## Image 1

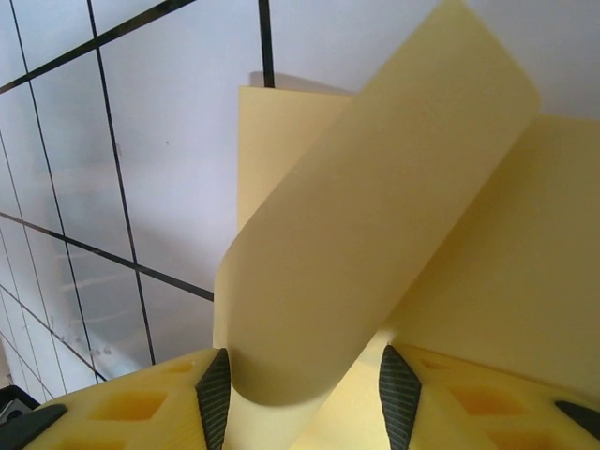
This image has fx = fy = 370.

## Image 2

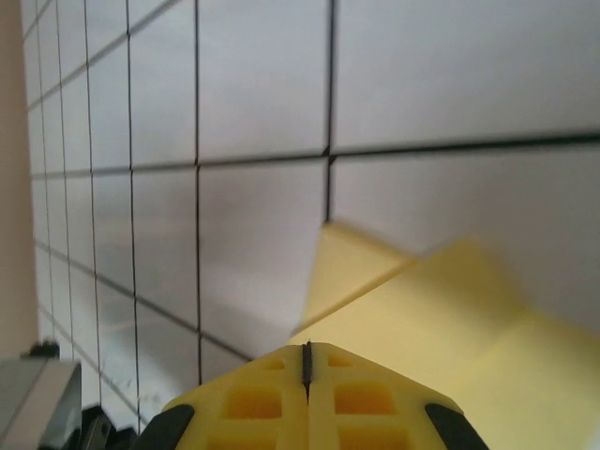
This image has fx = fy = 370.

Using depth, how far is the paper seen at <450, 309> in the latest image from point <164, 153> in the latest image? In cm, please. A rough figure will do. 20 cm
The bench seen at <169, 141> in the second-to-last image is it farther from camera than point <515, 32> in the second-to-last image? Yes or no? Yes
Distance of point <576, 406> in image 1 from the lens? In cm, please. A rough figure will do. 6 cm
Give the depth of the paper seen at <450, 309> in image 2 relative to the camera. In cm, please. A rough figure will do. 11 cm
